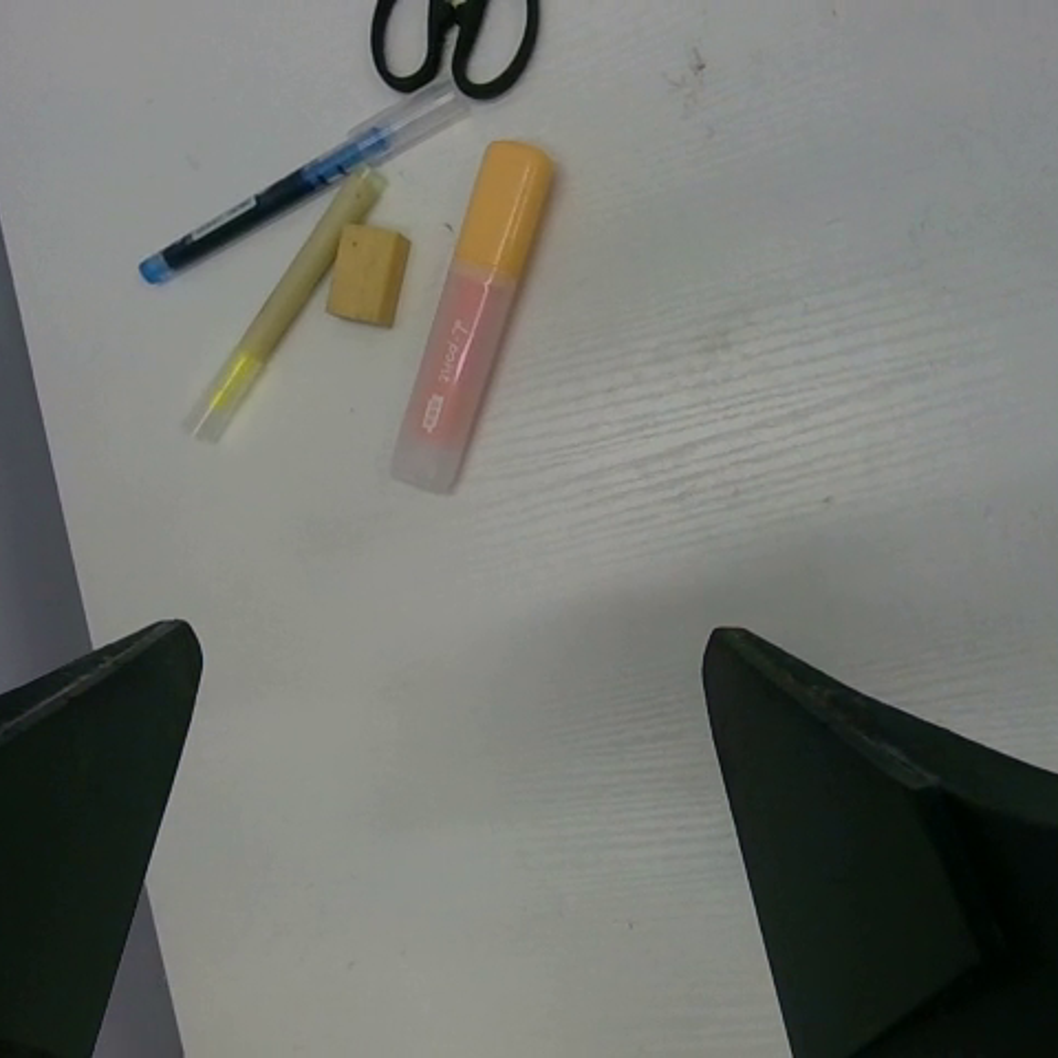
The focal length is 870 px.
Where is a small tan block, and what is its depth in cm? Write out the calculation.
Pixel: (371, 263)
Endpoints: (358, 321), (378, 228)
Size in pixels = √((378 - 358)² + (321 - 228)²) = 95 px
True size ≈ 3.3 cm
Distance from the camera = focal length × true size / size in pixels = 870 × 3.3 / 95 = 30.2 cm
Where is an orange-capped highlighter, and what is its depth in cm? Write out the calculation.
Pixel: (499, 225)
Endpoints: (421, 488), (525, 144)
Size in pixels = √((525 - 421)² + (488 - 144)²) = 359 px
True size ≈ 11.8 cm
Distance from the camera = focal length × true size / size in pixels = 870 × 11.8 / 359 = 28.6 cm
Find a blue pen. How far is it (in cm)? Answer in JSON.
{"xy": [430, 109], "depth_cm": 30.1}
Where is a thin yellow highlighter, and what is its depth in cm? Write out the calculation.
Pixel: (214, 413)
Endpoints: (198, 436), (374, 172)
Size in pixels = √((374 - 198)² + (436 - 172)²) = 317 px
True size ≈ 11.9 cm
Distance from the camera = focal length × true size / size in pixels = 870 × 11.9 / 317 = 32.7 cm
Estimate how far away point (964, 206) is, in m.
0.251
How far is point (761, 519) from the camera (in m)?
0.274
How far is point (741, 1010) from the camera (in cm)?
28.3
